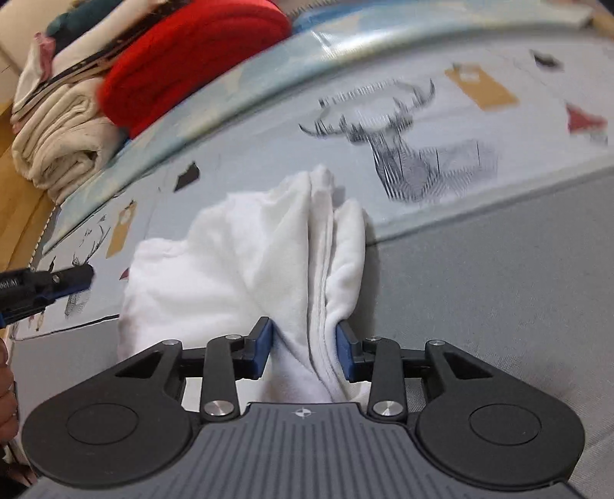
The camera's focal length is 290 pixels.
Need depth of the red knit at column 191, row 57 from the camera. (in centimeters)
56.8
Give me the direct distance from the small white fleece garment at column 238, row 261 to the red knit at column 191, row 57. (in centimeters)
68.7
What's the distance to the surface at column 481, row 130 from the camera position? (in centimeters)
25.0
